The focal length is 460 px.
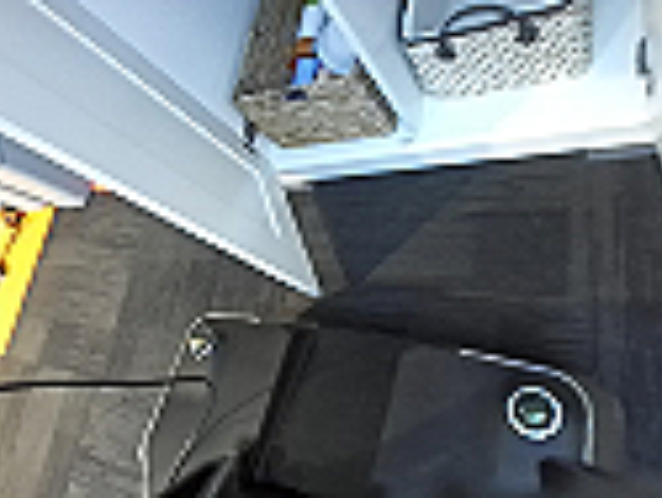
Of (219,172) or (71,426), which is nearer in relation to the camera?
(219,172)

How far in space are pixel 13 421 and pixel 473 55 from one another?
1.653 m

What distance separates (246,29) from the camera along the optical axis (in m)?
1.146

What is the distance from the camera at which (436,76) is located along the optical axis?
0.943 meters

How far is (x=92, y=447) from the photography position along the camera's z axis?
48.03 inches

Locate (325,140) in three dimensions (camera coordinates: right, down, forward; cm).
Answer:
(-1.4, -26.0, 111.3)

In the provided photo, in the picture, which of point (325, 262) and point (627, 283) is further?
point (325, 262)

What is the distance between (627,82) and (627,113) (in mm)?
64

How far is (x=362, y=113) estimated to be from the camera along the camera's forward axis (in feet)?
3.227

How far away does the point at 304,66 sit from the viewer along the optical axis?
3.720 feet

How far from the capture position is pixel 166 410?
813 mm

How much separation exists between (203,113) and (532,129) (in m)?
0.667

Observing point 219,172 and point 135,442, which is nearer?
point 219,172

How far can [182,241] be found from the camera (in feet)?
4.338

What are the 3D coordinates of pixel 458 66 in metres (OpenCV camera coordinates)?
(0.243, -0.351, 0.902)

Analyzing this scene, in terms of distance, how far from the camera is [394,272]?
3.370 ft

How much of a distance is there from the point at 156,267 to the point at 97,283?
270mm

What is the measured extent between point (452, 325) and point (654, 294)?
0.334m

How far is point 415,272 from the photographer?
3.291ft

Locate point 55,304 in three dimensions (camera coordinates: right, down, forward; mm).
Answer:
(-943, 191, 1538)

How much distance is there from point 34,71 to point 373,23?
53.1cm

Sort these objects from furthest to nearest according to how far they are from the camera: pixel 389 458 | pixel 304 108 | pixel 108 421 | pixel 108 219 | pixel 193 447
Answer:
pixel 108 219 → pixel 108 421 → pixel 304 108 → pixel 193 447 → pixel 389 458

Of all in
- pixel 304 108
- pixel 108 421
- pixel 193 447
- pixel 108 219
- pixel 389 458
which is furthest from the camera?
pixel 108 219
